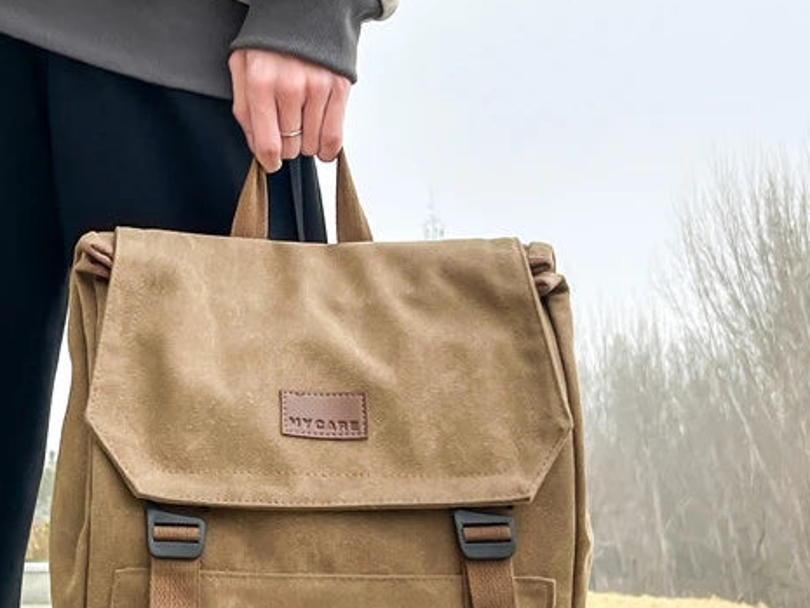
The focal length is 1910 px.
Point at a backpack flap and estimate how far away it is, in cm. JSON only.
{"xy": [326, 373], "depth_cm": 108.2}
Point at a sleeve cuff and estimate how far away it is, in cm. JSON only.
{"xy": [309, 16], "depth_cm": 111.7}
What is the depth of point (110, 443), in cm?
104.9
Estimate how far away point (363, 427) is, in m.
1.07
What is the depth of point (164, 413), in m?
1.07
